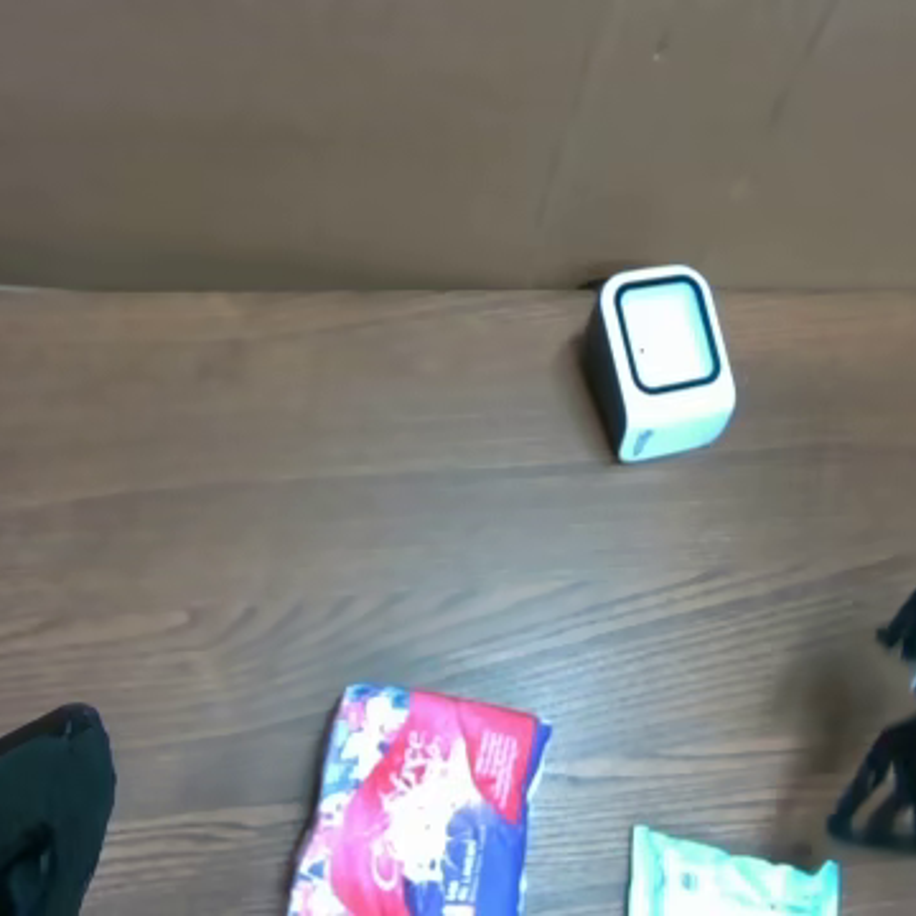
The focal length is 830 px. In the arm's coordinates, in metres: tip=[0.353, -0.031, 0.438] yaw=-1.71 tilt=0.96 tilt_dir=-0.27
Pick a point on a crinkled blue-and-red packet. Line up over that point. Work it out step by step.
Crinkled blue-and-red packet: pixel (416, 838)
Where the gripper would land: (383, 867)
Gap right in the picture ~ 0.016 m
Gap up in the picture ~ 0.014 m
Picture right, in the arm's axes = (cos(yaw), sin(yaw)) = (cos(-1.71), sin(-1.71)) = (-0.139, -0.990)
Picture up, in the arm's axes = (-sin(yaw), cos(yaw)) = (0.990, -0.139)
Move = gap right * picture right + gap up * picture up = 0.016 * (-0.139, -0.990) + 0.014 * (0.990, -0.139) = (0.012, -0.018) m
Goal = tip + move = (0.353, -0.031) + (0.012, -0.018) = (0.365, -0.049) m
Distance to move = sqrt(0.012**2 + (-0.018)**2) = 0.022 m
Lined up to begin with (within 0.02 m)? 0.022 >= 0.02, so no
